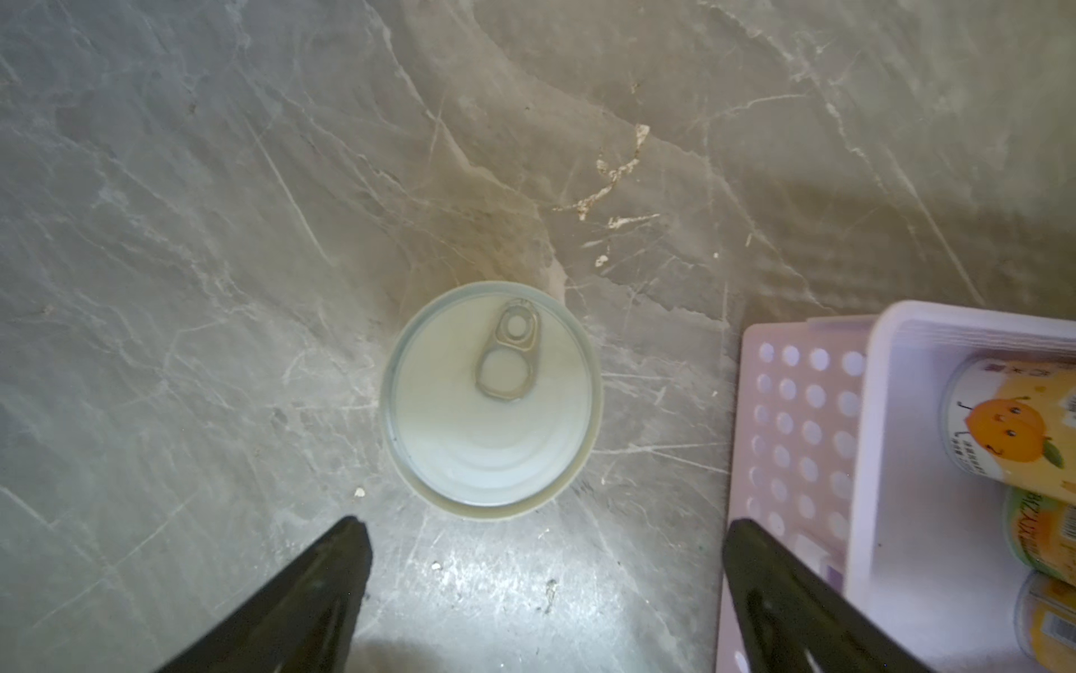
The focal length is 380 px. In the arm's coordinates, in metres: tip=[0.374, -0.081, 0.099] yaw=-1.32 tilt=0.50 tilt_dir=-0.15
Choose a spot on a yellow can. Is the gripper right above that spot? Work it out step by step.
Yellow can: at (492, 401)
Where the gripper would land: (519, 481)
Error right in the picture ~ -0.009 m
Error up in the picture ~ 0.027 m
Picture right, in the arm's axes = (cos(yaw), sin(yaw)) = (cos(-1.32), sin(-1.32)) = (0.248, -0.969)
Picture up, in the arm's axes = (-sin(yaw), cos(yaw)) = (0.969, 0.248)
Move = error right * picture right + error up * picture up = -0.009 * (0.248, -0.969) + 0.027 * (0.969, 0.248) = (0.024, 0.015) m
Target = tip + move = (0.374, -0.081) + (0.024, 0.015) = (0.398, -0.066) m
Distance to move = sqrt(0.024**2 + 0.015**2) = 0.028 m
Lined up (within 0.02 m)? 0.028 >= 0.02, so no
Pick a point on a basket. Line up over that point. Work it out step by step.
Basket: at (803, 420)
Where the gripper would land: (519, 481)
Error right in the picture ~ 0.127 m
Error up in the picture ~ 0.012 m
Picture right, in the arm's axes = (cos(yaw), sin(yaw)) = (cos(-1.32), sin(-1.32)) = (0.248, -0.969)
Picture up, in the arm's axes = (-sin(yaw), cos(yaw)) = (0.969, 0.248)
Move = error right * picture right + error up * picture up = 0.127 * (0.248, -0.969) + 0.012 * (0.969, 0.248) = (0.043, -0.120) m
Target = tip + move = (0.374, -0.081) + (0.043, -0.120) = (0.417, -0.201) m
Distance to move = sqrt(0.043**2 + (-0.120)**2) = 0.127 m
Already lined up (within 0.02 m)? 0.127 >= 0.02, so no
